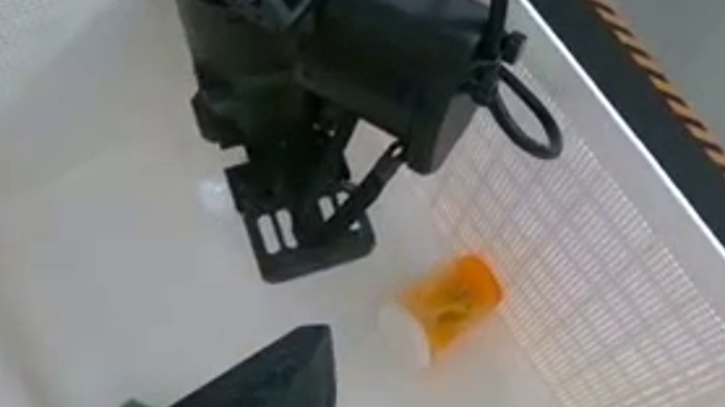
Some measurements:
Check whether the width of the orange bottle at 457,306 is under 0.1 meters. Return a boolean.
true

